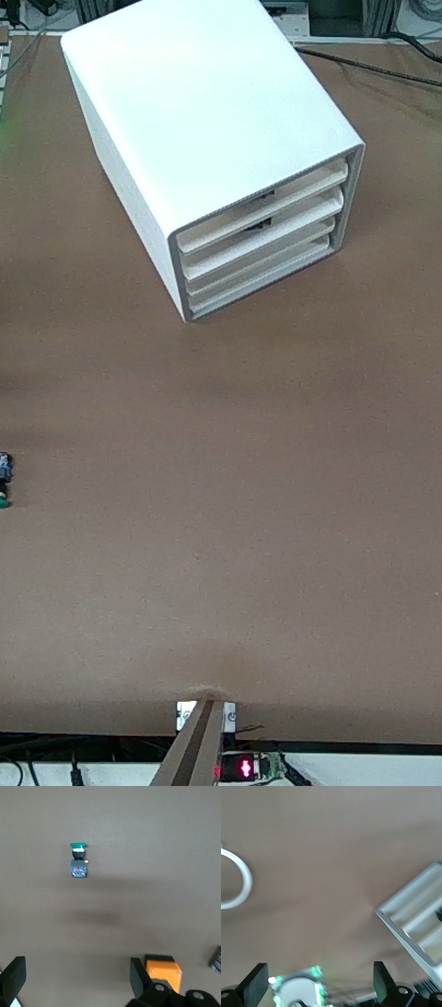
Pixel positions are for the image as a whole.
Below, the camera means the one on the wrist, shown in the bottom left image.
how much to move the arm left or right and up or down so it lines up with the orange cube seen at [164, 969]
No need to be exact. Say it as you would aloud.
Right seven inches and down five inches.
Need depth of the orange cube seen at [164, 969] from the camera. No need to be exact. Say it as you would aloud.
Sixteen inches.
